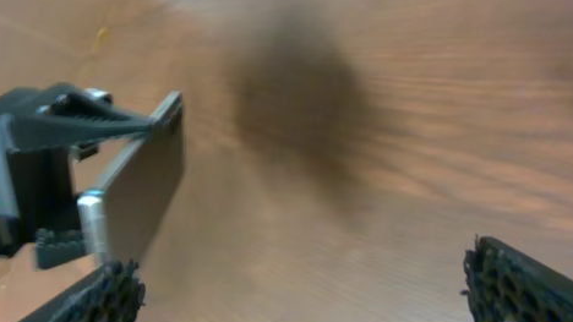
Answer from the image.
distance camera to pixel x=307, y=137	14.6 in
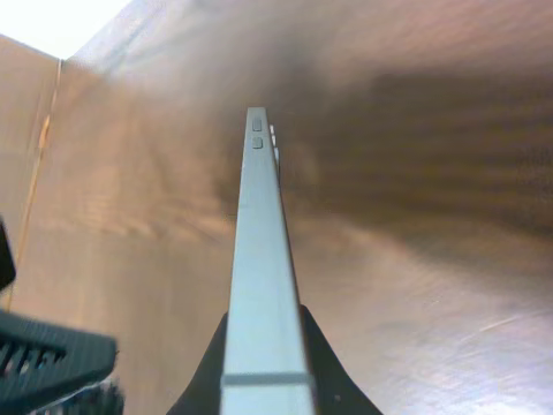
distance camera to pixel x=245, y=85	11.8 in
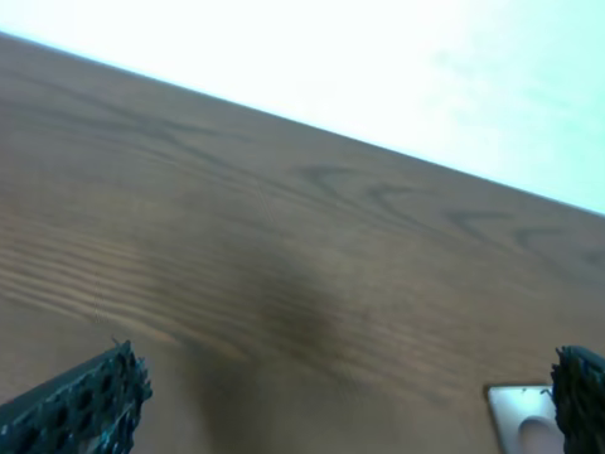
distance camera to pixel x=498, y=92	19.5 in
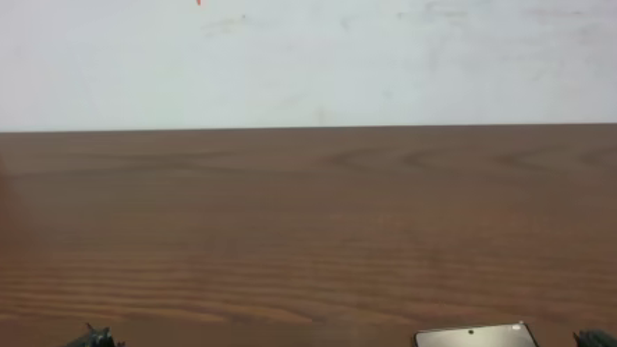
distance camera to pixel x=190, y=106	24.8 in
